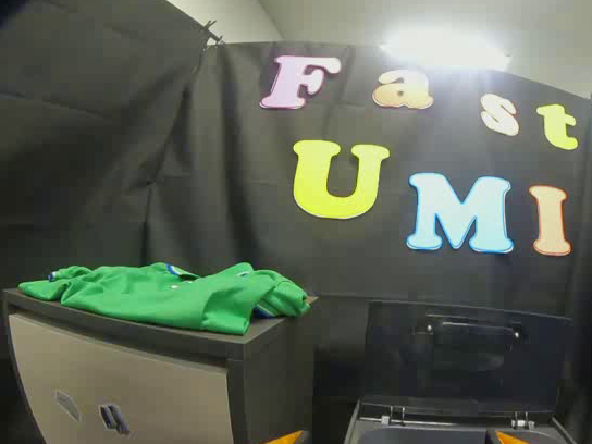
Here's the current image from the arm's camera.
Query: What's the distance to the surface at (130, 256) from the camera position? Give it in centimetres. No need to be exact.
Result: That's 107 cm.
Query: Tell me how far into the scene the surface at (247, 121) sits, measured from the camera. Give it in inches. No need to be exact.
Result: Estimated at 49 in.
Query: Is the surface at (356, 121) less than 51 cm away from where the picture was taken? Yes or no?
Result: no
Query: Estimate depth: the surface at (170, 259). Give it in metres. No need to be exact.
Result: 1.11 m from the camera.
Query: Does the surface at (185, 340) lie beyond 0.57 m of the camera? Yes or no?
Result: no
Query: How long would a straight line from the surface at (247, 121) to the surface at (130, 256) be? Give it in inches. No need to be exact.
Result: Looks like 25 in.
